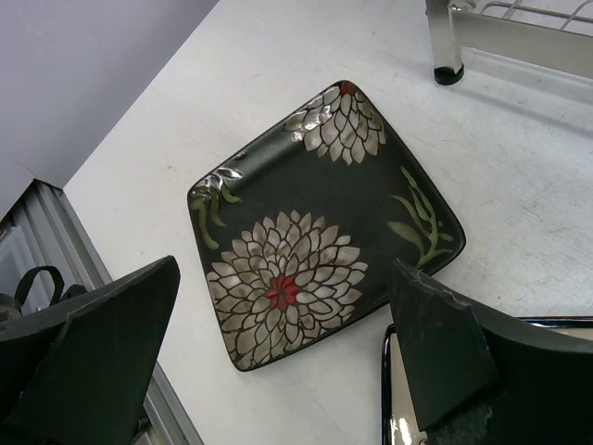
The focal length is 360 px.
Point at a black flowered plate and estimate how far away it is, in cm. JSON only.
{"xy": [301, 220], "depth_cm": 31.1}
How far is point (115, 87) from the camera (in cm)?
53.8
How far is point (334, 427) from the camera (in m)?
0.251
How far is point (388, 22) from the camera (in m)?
0.358
